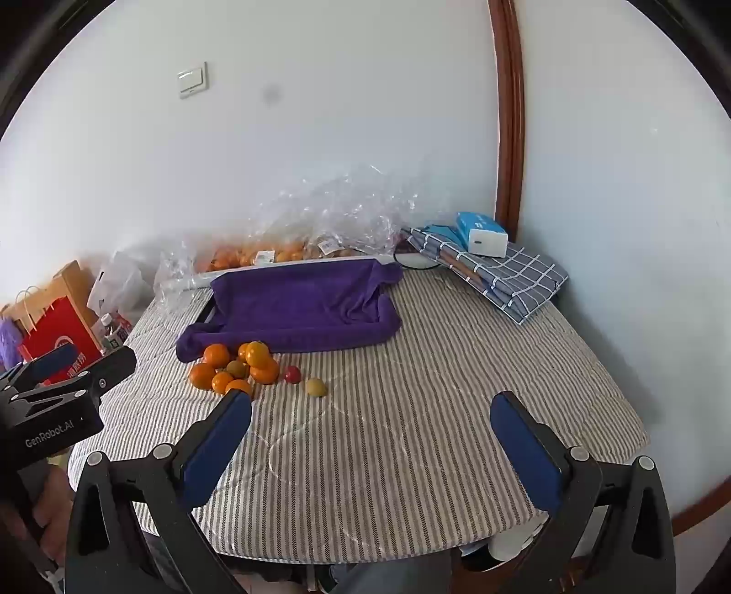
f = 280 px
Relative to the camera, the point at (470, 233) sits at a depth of 53.9 centimeters.
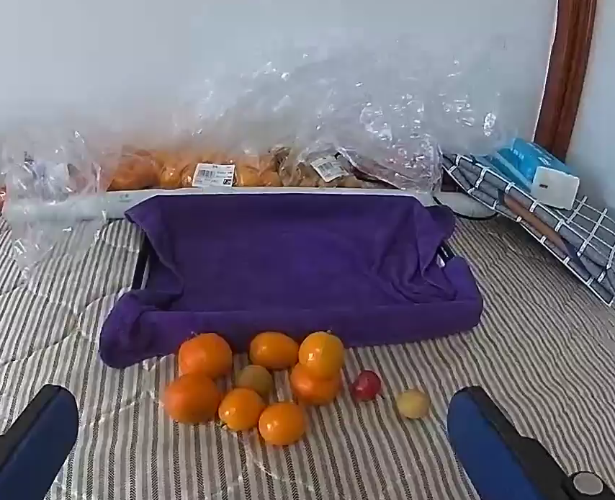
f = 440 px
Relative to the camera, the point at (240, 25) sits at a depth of 58.3 centimeters.
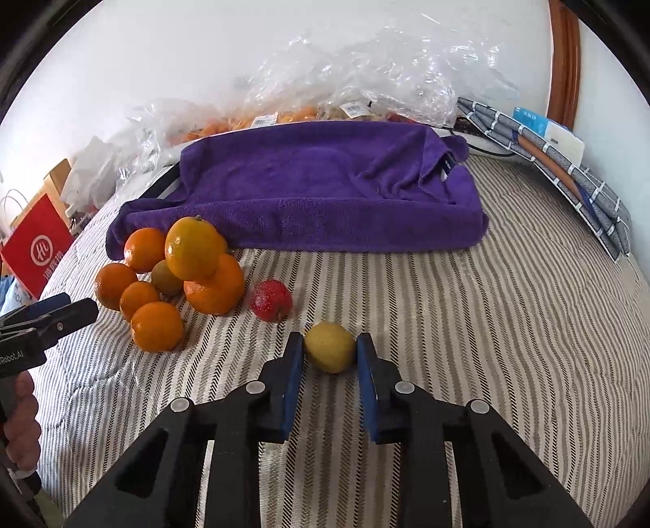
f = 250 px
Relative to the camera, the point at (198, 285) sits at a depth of 13.1 centimeters.
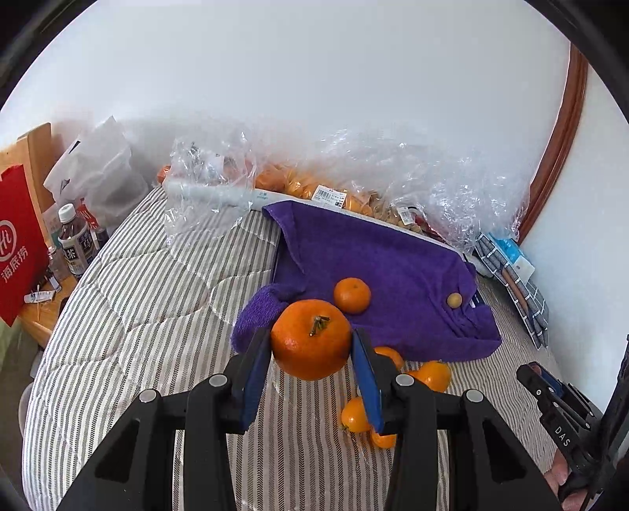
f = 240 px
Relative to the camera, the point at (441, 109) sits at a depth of 38.9 centimeters.
